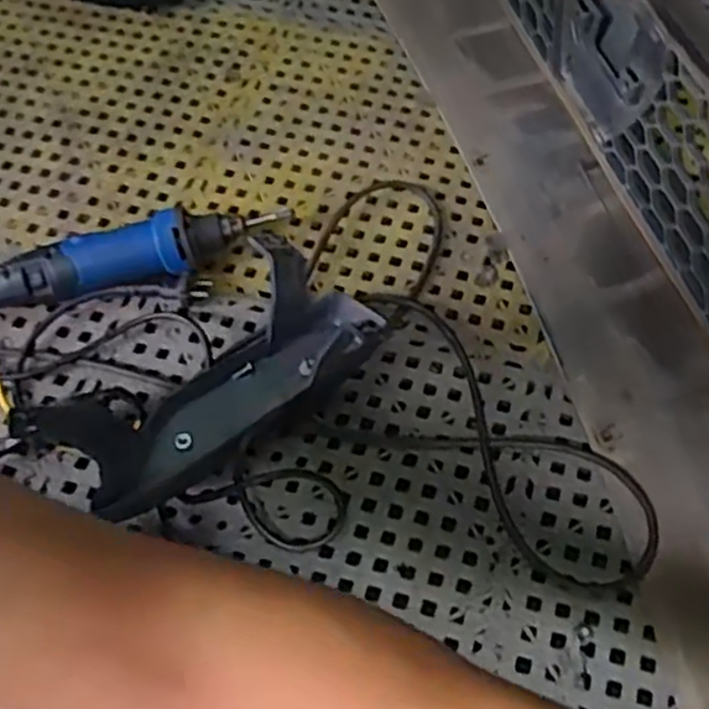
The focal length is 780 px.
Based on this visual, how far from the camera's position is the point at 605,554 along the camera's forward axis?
616mm

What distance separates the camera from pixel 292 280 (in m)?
0.679

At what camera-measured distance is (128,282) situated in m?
0.752

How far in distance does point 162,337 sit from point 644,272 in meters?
0.455

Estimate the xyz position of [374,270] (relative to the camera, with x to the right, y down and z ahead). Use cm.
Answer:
(2.1, -8.3, 75.8)

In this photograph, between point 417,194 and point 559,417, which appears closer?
point 559,417

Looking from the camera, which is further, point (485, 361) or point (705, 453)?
point (485, 361)

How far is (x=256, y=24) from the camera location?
92.1cm

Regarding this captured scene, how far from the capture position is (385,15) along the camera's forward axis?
0.902 metres

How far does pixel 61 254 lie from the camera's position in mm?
745

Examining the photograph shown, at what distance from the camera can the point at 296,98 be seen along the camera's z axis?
0.864 meters

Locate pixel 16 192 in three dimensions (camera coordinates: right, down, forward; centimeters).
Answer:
(-34.3, -17.0, 84.3)

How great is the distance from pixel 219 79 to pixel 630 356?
0.549 m

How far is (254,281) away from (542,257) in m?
0.282

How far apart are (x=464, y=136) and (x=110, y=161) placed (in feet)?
1.228

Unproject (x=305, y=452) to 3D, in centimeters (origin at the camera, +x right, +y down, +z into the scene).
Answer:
(-3.9, 8.1, 68.7)

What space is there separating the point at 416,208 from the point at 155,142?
0.294 m

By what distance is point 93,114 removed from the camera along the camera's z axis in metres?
0.878

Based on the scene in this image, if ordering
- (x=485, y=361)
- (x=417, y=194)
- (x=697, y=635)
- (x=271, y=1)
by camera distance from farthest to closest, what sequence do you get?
(x=271, y=1)
(x=417, y=194)
(x=485, y=361)
(x=697, y=635)

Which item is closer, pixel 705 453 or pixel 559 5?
pixel 705 453

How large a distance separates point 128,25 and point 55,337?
40.8cm

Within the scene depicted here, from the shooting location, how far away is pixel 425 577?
2.067ft

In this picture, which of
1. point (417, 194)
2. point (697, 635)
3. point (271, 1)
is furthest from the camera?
point (271, 1)
